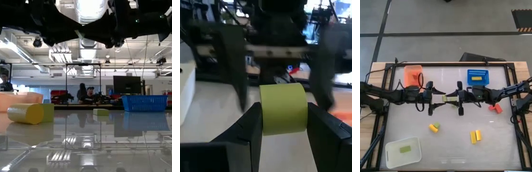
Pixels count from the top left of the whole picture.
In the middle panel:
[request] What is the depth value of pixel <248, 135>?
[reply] Roughly 0.064 meters
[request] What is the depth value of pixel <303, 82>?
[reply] Roughly 0.572 meters
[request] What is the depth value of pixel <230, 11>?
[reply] Roughly 1.595 meters
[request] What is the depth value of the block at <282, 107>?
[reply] Roughly 0.094 meters
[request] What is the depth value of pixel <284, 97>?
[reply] Roughly 0.096 meters
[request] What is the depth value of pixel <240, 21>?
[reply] Roughly 1.580 meters
